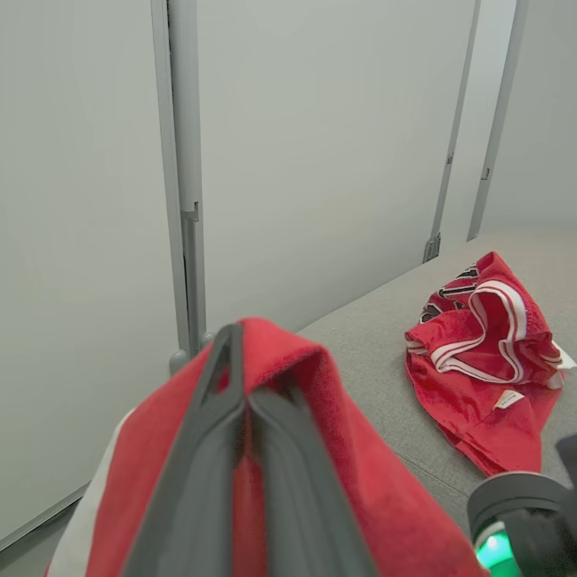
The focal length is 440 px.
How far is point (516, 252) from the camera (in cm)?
89.4
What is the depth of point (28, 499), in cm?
64.5
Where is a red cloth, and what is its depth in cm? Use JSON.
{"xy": [485, 356], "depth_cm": 46.8}
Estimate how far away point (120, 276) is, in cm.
65.2
